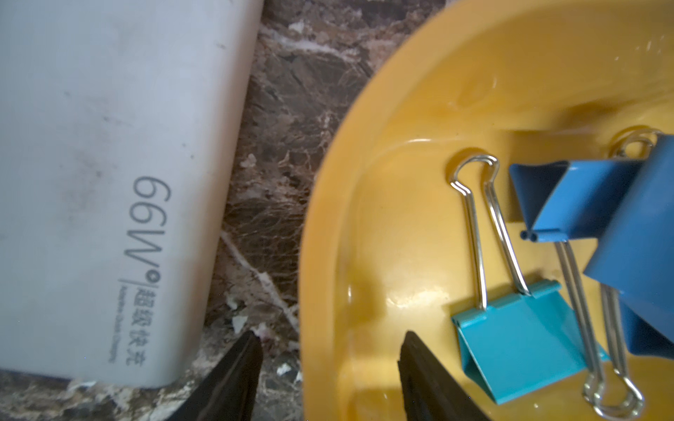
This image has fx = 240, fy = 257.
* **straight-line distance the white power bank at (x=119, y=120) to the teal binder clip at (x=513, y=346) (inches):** 6.5
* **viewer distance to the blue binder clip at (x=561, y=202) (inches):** 3.5
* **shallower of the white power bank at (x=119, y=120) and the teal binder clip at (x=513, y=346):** white power bank
